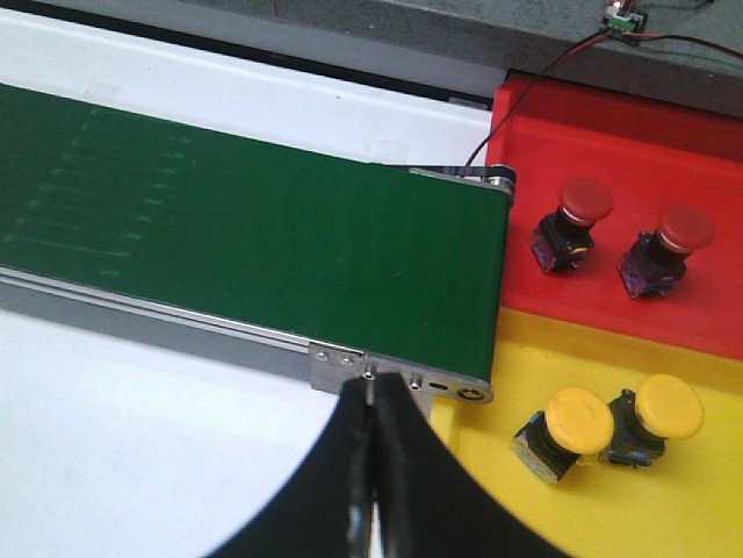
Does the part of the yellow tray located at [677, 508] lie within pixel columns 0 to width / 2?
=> no
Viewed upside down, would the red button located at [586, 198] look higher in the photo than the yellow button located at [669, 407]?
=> no
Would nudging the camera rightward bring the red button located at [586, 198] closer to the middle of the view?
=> yes
